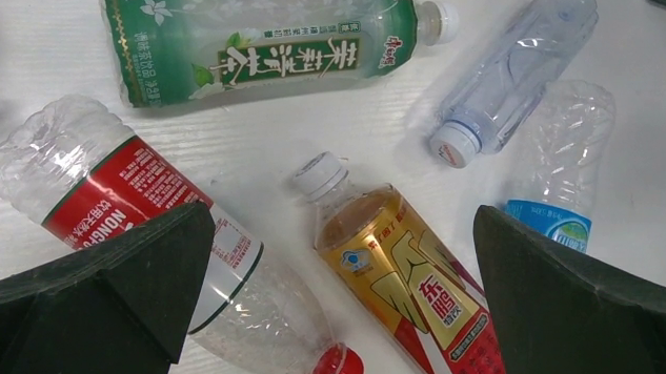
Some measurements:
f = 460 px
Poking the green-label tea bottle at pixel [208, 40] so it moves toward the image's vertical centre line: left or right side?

left

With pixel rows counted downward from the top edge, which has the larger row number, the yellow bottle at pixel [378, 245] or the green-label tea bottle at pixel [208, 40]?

the yellow bottle

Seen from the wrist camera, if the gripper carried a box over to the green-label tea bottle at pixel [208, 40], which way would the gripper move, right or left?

left

